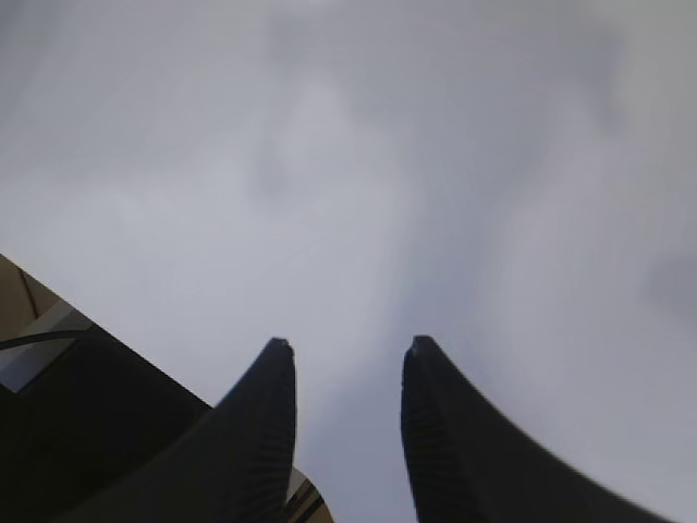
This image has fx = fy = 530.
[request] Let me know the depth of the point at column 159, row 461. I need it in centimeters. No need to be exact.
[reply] 7 centimeters
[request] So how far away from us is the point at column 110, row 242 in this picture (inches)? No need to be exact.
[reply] 12 inches
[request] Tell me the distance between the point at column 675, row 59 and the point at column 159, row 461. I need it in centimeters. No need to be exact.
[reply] 27 centimeters
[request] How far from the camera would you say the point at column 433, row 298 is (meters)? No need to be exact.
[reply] 0.28 meters
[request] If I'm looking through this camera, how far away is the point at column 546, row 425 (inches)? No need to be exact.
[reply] 11 inches
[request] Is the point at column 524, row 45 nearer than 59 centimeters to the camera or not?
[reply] Yes
